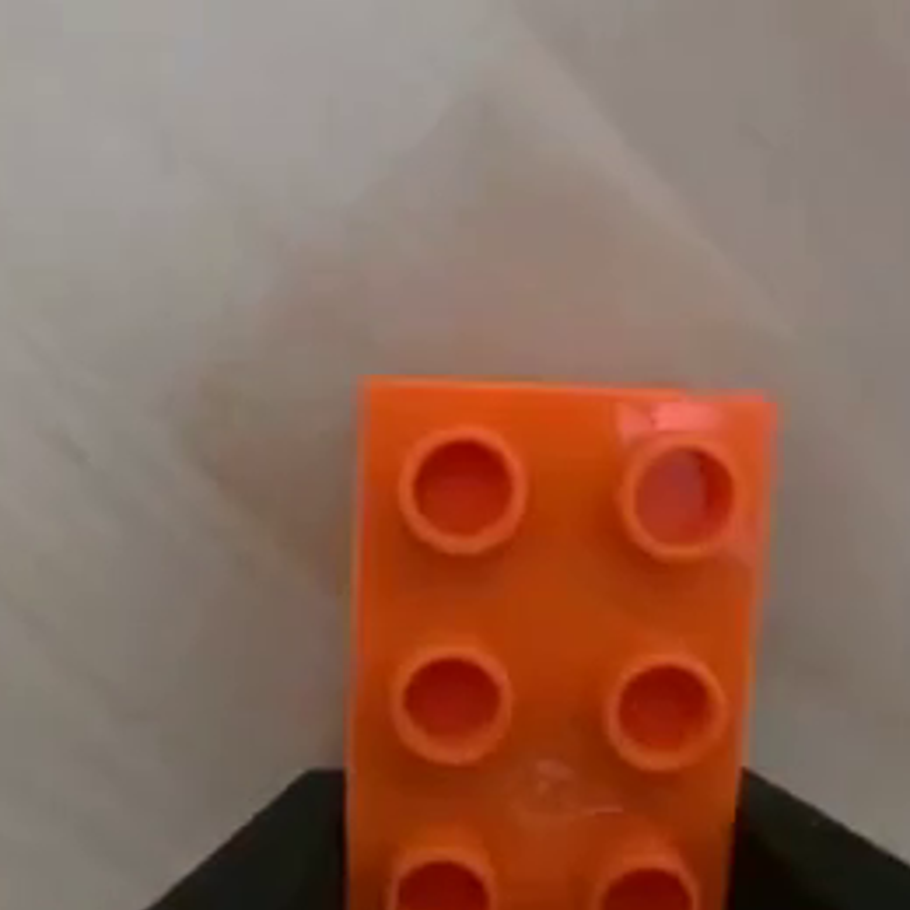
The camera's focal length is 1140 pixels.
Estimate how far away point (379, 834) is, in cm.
9.2
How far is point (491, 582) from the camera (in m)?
0.088
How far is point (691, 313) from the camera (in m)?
0.105
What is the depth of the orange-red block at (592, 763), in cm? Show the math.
Actual size ≈ 3.1 cm
Endpoints: (347, 750), (735, 771)
Size in pixels = √((735 − 347)² + (771 − 750)²) = 389 px
Distance = focal length × actual size ÷ size in pixels = 1140 × 3.1 ÷ 389 = 9.1 cm
